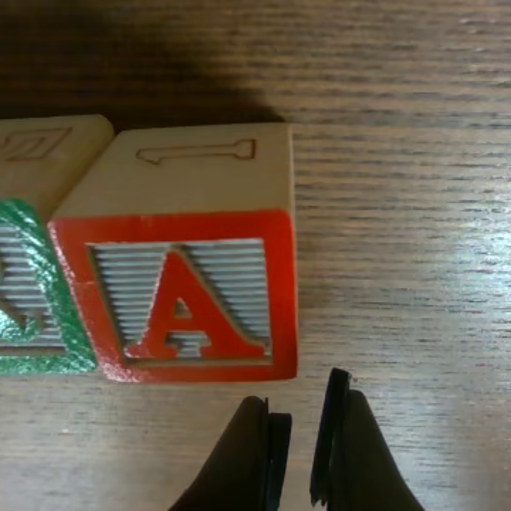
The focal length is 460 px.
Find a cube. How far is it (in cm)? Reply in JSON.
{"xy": [173, 239], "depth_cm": 5.7}
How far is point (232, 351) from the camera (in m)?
0.067
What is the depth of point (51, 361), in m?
0.070
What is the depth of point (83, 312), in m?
0.064
